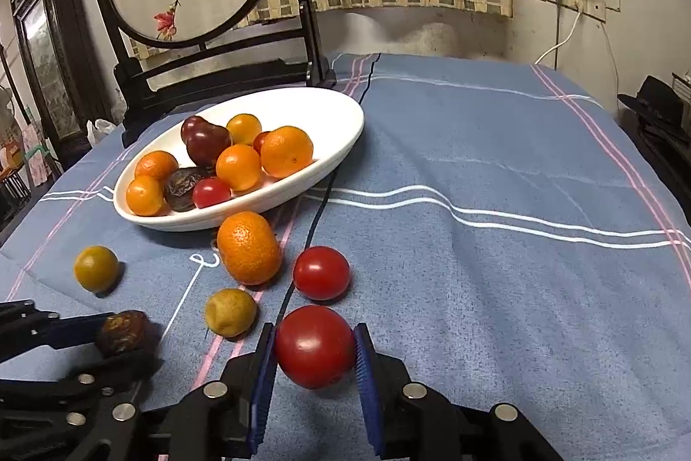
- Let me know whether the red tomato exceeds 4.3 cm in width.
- No
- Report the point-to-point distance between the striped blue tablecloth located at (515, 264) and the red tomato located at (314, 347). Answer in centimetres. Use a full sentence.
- A string stretched from the striped blue tablecloth to the red tomato would measure 14.1 cm.
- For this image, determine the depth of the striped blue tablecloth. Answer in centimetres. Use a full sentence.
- Relative to the camera, the striped blue tablecloth sits at a depth of 16.3 cm.
